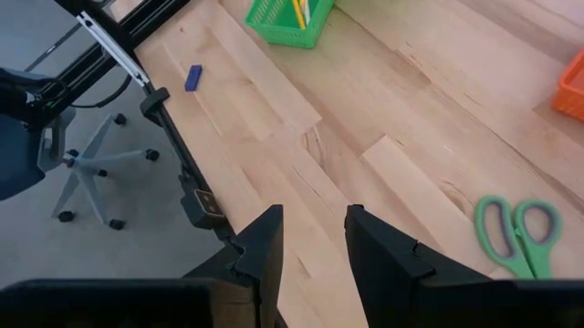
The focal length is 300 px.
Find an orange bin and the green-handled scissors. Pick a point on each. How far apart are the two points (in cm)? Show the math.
Orange bin: at (568, 100), depth ≈ 30.0 cm
Green-handled scissors: at (526, 262), depth ≈ 29.1 cm
Gap in the image plane ≈ 17.1 cm
Depth gap = 30.0 − 29.1 = 0.9 cm
Straight-line distance = √(gap in the image plane² + depth gap²) = √(17.1² + 0.9²) = 17.1 cm
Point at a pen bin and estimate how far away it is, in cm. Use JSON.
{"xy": [270, 18], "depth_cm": 48.5}
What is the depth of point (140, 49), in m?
0.607
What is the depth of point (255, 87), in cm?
47.8
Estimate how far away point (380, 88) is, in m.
0.408
